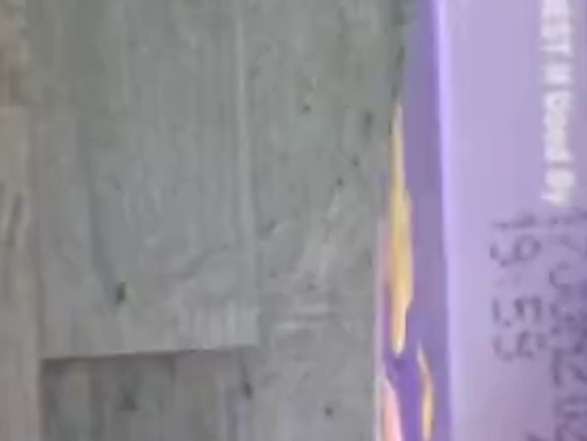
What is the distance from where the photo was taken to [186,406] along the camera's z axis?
0.50m

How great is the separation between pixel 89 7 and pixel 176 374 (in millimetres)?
150

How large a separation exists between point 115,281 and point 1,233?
0.161ft

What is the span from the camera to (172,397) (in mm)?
497

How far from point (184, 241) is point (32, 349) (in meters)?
0.07

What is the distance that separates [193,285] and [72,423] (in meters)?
0.07

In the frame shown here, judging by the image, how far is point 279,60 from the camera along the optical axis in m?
0.51

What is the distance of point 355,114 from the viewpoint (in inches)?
19.85

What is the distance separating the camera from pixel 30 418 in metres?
0.50

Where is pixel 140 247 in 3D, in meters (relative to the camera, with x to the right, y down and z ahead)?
(-0.060, 0.011, 0.502)

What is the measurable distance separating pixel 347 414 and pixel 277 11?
0.16m

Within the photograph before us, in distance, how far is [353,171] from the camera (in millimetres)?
502

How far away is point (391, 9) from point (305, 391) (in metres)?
0.15

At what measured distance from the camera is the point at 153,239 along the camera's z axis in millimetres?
502

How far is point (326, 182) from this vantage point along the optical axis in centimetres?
50.2

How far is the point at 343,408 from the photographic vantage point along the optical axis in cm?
49.5

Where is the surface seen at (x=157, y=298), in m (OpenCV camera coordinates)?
(-0.053, 0.031, 0.500)

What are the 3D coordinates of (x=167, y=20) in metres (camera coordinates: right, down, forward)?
(-0.050, -0.080, 0.508)
